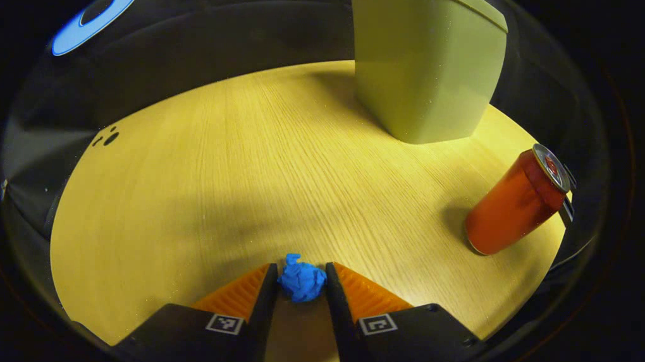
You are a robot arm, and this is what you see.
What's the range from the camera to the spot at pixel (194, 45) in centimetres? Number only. 27.9
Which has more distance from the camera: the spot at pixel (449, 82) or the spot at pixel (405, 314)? spot at pixel (449, 82)
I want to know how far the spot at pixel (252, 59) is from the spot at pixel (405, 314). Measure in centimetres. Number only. 55.4
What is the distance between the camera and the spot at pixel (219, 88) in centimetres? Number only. 38.2
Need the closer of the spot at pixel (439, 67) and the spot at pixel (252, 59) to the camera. spot at pixel (439, 67)
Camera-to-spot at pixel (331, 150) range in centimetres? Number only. 23.4
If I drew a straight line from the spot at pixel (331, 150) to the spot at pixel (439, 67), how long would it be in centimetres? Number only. 16.5
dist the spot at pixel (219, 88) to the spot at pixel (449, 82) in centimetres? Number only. 45.6
